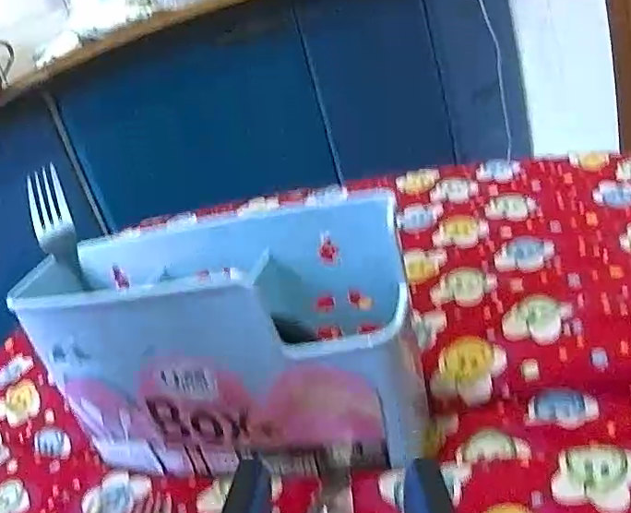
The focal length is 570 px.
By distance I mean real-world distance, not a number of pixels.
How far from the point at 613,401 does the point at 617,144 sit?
1.41 m

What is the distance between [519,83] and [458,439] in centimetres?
149.1

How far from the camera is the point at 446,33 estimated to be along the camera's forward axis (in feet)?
4.14

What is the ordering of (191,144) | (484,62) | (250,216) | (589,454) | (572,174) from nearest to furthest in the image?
1. (589,454)
2. (250,216)
3. (572,174)
4. (191,144)
5. (484,62)

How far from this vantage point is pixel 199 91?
0.89 meters

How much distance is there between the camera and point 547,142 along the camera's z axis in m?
1.58

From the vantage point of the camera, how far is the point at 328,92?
1.07 metres

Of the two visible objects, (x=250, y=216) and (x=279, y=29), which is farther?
(x=279, y=29)

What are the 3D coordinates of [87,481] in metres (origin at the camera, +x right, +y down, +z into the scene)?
(-0.131, 0.123, 0.283)

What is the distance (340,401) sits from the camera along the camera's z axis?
22.9cm

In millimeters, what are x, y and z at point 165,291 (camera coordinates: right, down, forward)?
(-58, 13, 215)

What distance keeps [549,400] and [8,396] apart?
1.247 feet

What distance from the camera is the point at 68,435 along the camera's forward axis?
0.35 metres

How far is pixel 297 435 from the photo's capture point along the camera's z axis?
0.24 metres

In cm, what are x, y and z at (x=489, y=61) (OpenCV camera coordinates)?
(45.4, -53.2, 140.3)

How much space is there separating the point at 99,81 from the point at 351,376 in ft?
2.34

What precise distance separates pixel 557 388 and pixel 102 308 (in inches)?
8.71

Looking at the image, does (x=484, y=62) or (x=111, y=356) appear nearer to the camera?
(x=111, y=356)

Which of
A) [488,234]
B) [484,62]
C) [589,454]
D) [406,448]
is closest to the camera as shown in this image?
[589,454]

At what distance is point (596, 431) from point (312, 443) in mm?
133

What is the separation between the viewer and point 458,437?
26.6cm

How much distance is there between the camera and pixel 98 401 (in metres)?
0.26

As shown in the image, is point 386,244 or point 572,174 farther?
point 572,174
